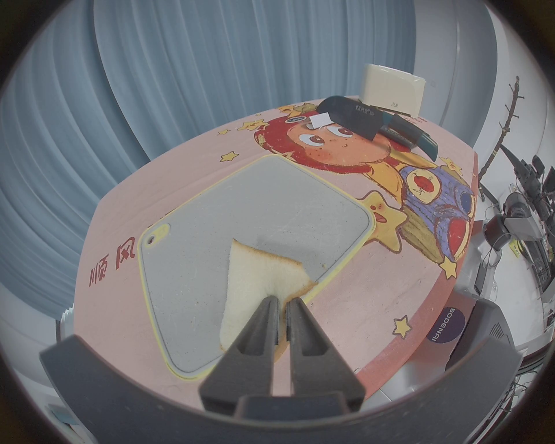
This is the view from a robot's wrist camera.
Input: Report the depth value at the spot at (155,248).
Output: 16.1 centimeters
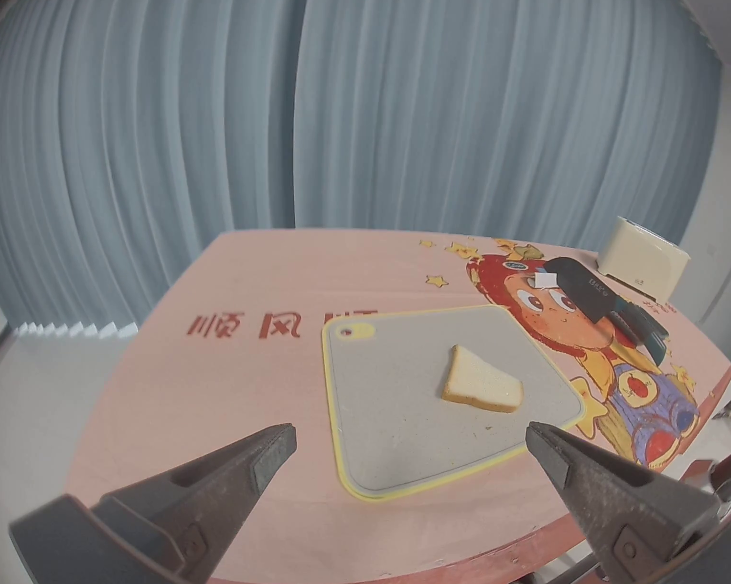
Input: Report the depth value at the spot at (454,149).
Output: 89.8 centimeters
